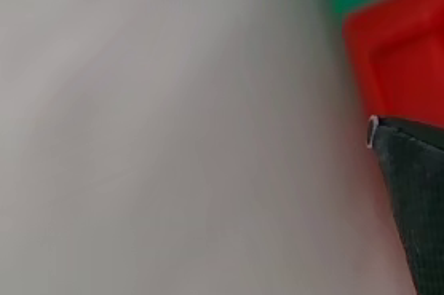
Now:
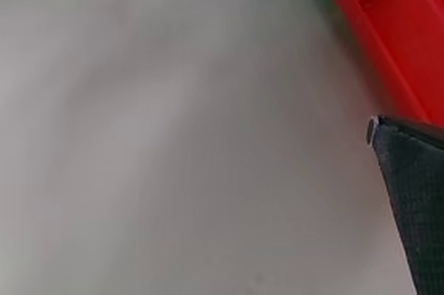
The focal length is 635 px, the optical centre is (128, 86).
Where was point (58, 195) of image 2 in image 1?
[25, 203]
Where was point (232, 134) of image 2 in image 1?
[212, 163]
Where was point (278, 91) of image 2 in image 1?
[268, 123]
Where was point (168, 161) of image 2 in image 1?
[142, 183]
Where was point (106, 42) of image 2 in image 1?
[102, 42]
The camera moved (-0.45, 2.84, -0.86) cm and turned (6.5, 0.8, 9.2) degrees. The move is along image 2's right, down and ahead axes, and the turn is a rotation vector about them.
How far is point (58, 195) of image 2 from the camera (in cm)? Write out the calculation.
Match in image 1: (25, 203)
Lens distortion: small
Without the rotation = (25, 203) rotated by (-6.5, -0.8, -9.2) degrees = (39, 296)
Disparity in y = 296 - 195 = 101 px
Pixels from centre = 296 - 86 = 210 px
Depth = (focal length * move down - pixels from centre * move ahead) / disparity = (635 * 2.84 - 210 * (-0.86)) / 101 = (1803.4 - (-180.6)) / 101 = 1984 / 101 = 19.6 cm
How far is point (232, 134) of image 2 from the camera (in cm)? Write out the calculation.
Match in image 1: (212, 163)
Lens distortion: small
Without the rotation = (212, 163) rotated by (-6.5, -0.8, -9.2) degrees = (222, 223)
Disparity in y = 223 - 134 = 89 px
Pixels from centre = 223 - 86 = 137 px
Depth = (focal length * move down - pixels from centre * move ahead) / disparity = (635 * 2.84 - 137 * (-0.86)) / 89 = (1803.4 - (-117.82)) / 89 = 1921.22 / 89 = 21.6 cm
